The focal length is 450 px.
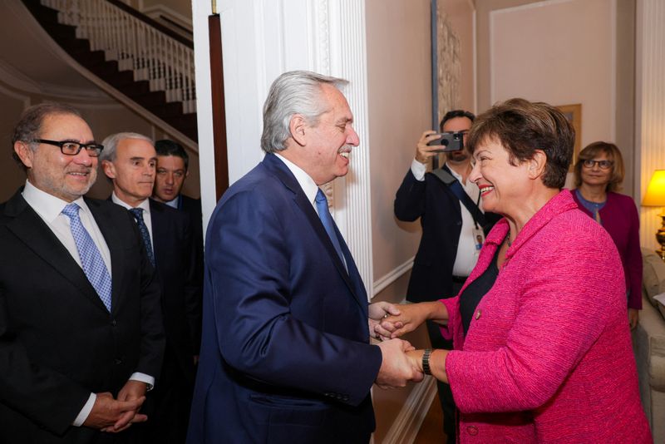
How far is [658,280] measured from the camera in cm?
346

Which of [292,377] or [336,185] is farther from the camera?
[336,185]

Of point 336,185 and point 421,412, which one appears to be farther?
point 421,412

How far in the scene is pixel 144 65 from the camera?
7102mm

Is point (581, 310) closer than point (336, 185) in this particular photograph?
Yes

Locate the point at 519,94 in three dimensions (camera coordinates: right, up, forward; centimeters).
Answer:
(240, 164, 572)

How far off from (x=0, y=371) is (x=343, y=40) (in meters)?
1.71

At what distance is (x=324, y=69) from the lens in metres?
1.84

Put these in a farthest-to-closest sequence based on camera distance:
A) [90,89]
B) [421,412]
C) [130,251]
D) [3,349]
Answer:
[90,89]
[421,412]
[130,251]
[3,349]

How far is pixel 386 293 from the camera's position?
8.70 ft

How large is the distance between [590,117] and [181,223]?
500 centimetres

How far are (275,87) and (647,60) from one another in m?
4.96

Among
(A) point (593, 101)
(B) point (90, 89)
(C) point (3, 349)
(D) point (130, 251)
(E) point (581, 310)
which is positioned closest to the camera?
(E) point (581, 310)

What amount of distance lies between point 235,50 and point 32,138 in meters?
0.84

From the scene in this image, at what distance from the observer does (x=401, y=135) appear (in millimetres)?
2893

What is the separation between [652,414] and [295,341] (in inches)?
106

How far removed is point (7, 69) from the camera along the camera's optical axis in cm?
558

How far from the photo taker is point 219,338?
1.12 meters

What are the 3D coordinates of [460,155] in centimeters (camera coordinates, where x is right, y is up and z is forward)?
(78, 40, 271)

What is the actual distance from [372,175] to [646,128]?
12.7ft

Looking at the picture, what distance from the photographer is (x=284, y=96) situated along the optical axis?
131cm

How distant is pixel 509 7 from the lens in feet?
18.5

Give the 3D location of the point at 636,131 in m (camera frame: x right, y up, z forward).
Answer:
(3.31, 0.98, 4.86)
